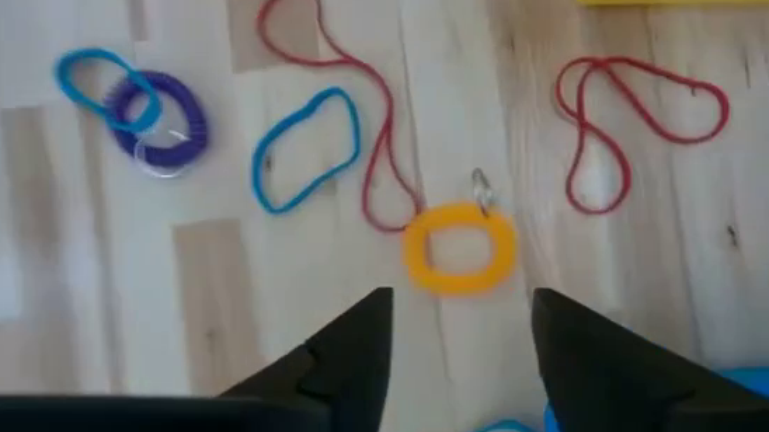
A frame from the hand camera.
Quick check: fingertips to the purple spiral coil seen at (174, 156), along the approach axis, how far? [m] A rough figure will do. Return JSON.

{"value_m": 0.14}

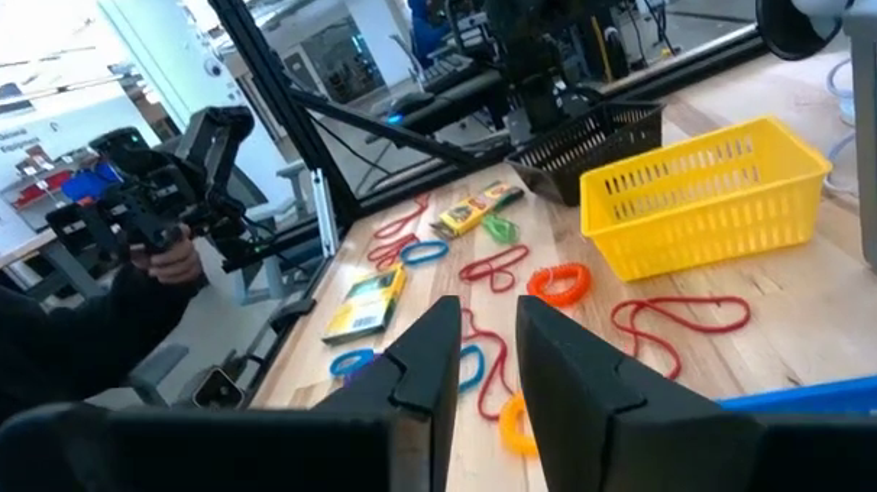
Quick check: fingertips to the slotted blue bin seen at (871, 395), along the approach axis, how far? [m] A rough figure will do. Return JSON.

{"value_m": 0.04}

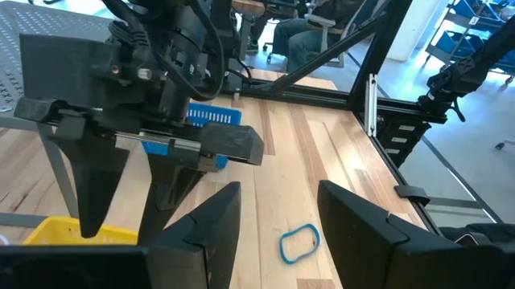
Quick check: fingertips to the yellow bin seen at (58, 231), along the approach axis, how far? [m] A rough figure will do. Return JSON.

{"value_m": 0.11}

